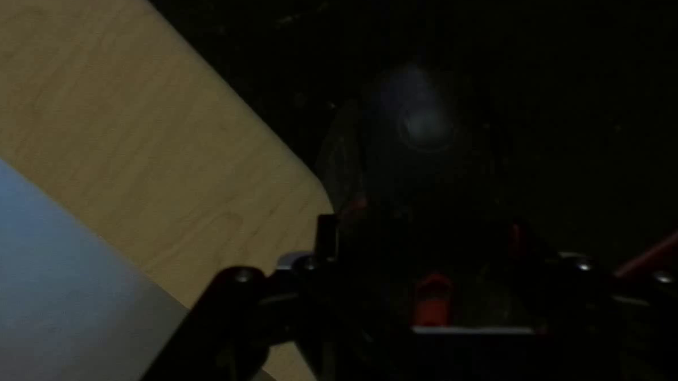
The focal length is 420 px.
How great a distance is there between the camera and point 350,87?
0.783 ft

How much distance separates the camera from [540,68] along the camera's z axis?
9.38 inches

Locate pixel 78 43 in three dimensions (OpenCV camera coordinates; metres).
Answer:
(-0.142, -0.080, 0.230)

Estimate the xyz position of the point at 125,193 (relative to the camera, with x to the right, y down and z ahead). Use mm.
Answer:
(-126, 2, 249)

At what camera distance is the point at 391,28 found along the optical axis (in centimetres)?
23.2

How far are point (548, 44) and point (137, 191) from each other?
0.253 metres

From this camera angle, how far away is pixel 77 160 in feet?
0.800

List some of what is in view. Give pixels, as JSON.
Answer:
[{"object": "dark mouse", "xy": [427, 127]}, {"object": "thin red cable", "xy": [664, 246]}]

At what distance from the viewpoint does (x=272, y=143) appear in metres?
0.245

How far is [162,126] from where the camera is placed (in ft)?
0.793

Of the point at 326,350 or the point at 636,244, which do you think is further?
the point at 636,244

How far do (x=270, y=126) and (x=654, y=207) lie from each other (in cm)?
24.3

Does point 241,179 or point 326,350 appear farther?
point 241,179

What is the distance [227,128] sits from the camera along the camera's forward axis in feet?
0.797

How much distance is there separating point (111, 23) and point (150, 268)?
14.1 cm

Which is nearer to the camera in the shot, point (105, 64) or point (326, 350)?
point (326, 350)

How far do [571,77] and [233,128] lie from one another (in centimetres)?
19.8

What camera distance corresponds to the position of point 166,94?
23.8 cm
